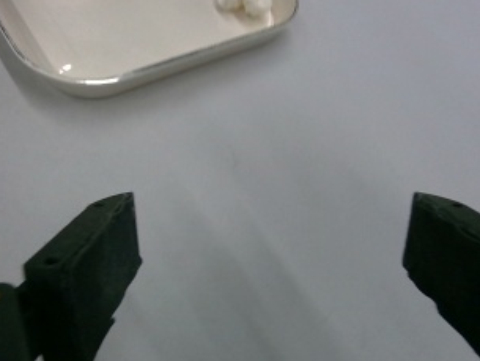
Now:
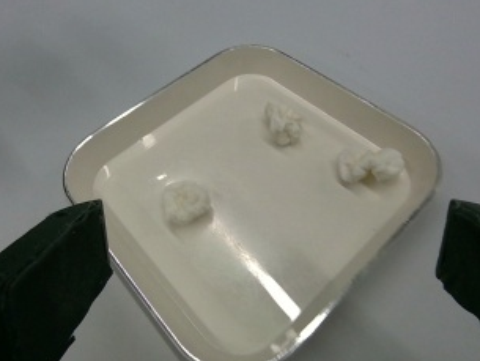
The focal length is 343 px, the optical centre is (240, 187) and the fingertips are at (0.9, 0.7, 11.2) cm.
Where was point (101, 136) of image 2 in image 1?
out of view
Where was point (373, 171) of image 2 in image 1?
[244, 0]
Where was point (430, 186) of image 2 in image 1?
[279, 22]
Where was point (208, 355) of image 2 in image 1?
[35, 63]
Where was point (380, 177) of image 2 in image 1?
[247, 7]
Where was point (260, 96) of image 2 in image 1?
out of view
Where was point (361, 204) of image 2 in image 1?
[222, 26]
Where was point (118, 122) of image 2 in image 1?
out of view
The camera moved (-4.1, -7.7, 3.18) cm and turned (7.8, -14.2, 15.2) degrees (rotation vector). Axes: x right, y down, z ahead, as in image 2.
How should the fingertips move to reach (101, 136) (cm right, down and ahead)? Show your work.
In image 1: out of view, so can't triangulate
Estimated depth: about 19.1 cm
Right of the camera = (x - centre x) * depth / focal length = (101 - 240) * 19.1 / 343 = -7.7 cm
Down from the camera = (y - centre y) * depth / focal length = (136 - 187) * 19.1 / 343 = -2.8 cm
From the fingertips = (right, down, depth) - fingertips = (-7.7, -2.8, 19.1) - (0.9, 0.7, 11.2) = (-8.6, -3.5, 7.9) cm
Between the fingers? no
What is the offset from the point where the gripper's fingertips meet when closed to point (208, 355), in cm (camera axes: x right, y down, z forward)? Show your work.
In image 1: (35, 63)
Lens distortion: small
Corrected for the turn = (35, 63) rotated by (-7.8, 14.2, -15.2) degrees = (125, 163)
Shift in y = 163 - 355 = -192 px
Pixels from centre = 163 - 187 = -24 px
Depth = (focal length * move down - pixels from centre * move ahead) / shift = (343 * (-7.7) - (-24) * 3.18) / (-192) = (-2641.1 - (-76.32)) / (-192) = -2564.78 / (-192) = 13.4 cm
Right of the camera = (x - centre x) * depth / focal length = (208 - 240) * 13.4 / 343 = -1.3 cm
Down from the camera = (y - centre y) * depth / focal length = (355 - 187) * 13.4 / 343 = 6.6 cm
From the fingertips = (right, down, depth) - fingertips = (-1.3, 6.6, 13.4) - (0.9, 0.7, 11.2) = (-2.2, 5.9, 2.2) cm
Between the fingers? no
